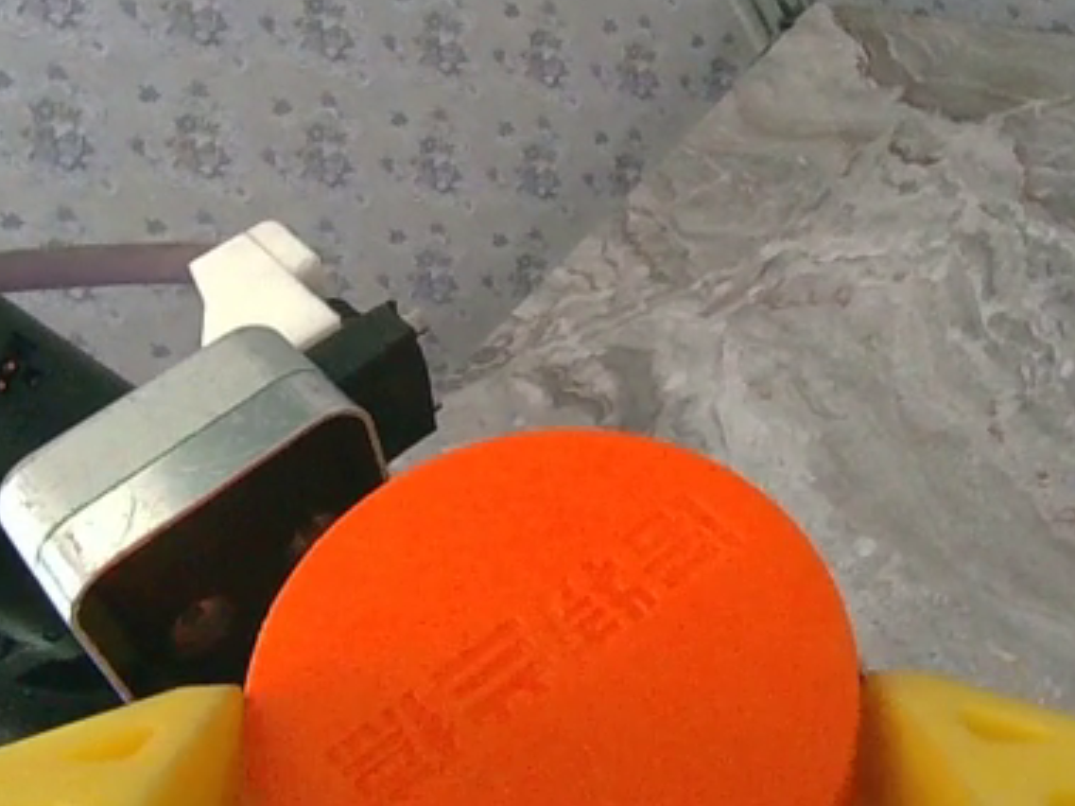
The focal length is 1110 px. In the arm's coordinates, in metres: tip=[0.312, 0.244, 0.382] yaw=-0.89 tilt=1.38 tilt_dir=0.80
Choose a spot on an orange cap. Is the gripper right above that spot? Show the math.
Orange cap: pixel (554, 682)
Spot straight below the gripper: (555, 733)
Offset right in the picture ≈ 0.004 m
Offset up in the picture ≈ -0.001 m
Picture right, in the arm's axes = (cos(yaw), sin(yaw)) = (cos(-0.89), sin(-0.89)) = (0.629, -0.777)
Picture up, in the arm's axes = (-sin(yaw), cos(yaw)) = (0.777, 0.629)
Move = offset right × picture right + offset up × picture up = 0.004 × (0.629, -0.777) + (-0.001) × (0.777, 0.629) = (0.002, -0.004) m
New position = tip + move = (0.312, 0.244) + (0.002, -0.004) = (0.314, 0.240) m
Distance to move = √(0.002² + (-0.004)²) = 0.004 m
Lined up (within 0.02 m)? 0.004 < 0.02, so yes
